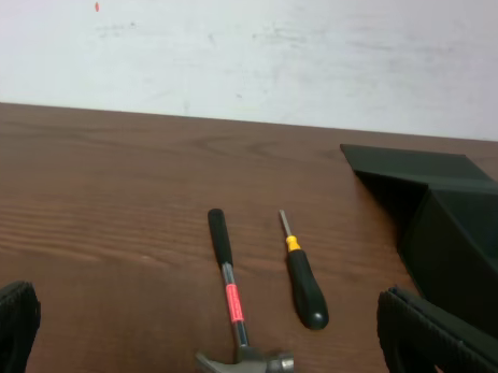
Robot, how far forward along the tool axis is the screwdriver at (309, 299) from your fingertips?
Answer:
13.8 centimetres in the pointing direction.
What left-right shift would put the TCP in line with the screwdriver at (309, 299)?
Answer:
8.0 centimetres right, approximately.
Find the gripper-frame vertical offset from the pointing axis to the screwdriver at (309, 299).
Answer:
Move 13.7 centimetres down.
